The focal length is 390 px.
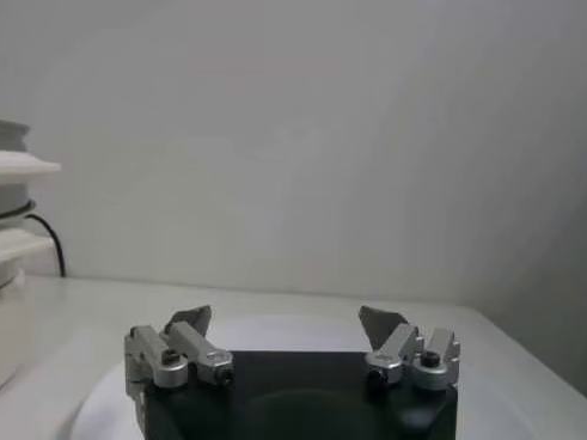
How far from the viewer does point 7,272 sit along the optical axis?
0.317m

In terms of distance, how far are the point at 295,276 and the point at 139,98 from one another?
1.141 feet

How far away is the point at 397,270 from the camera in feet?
1.916

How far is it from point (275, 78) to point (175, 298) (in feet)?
1.105

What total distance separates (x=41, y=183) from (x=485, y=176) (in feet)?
2.143

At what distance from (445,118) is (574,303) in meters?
0.329

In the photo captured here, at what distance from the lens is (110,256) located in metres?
0.590

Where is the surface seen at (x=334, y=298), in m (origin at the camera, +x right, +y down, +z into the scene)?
(0.059, 0.116, 0.583)

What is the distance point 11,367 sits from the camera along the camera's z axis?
0.319 m

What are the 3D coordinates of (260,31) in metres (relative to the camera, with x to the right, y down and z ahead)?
(-0.046, -0.256, 0.531)

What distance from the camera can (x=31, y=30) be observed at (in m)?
0.545

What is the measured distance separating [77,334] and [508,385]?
17.72 inches

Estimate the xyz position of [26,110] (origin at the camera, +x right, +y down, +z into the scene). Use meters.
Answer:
(-0.402, -0.165, 0.562)

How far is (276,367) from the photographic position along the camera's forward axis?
0.153 metres

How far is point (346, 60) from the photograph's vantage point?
53.3 cm

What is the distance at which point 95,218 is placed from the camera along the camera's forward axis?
581 millimetres

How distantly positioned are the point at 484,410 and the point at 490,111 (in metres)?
0.386

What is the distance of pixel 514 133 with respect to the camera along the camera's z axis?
544 millimetres
